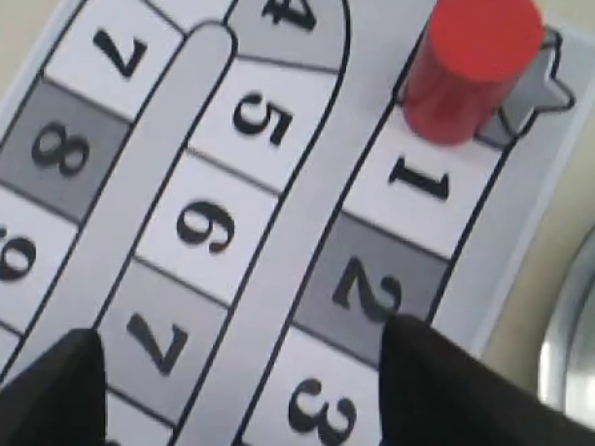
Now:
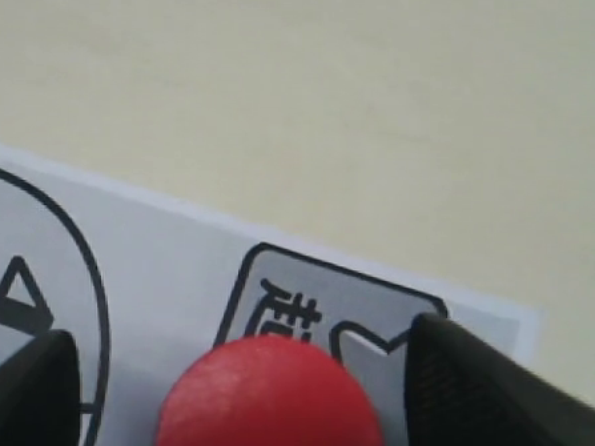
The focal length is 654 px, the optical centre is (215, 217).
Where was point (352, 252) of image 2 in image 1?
out of view
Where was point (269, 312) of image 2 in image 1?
hidden
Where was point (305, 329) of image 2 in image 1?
hidden
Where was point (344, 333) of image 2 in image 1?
hidden
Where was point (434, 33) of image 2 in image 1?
out of view
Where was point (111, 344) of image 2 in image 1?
[352, 37]
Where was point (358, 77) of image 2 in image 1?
out of view
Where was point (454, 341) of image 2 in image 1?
on the gripper
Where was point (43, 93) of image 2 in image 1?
out of view
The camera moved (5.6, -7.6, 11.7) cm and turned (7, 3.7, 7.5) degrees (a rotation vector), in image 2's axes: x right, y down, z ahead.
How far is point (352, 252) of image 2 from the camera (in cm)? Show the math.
In image 1: out of view, so can't triangulate
Estimated depth ≈ 16.1 cm
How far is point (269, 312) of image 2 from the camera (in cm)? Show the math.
In image 1: hidden, so can't triangulate
Estimated depth ≈ 15.8 cm
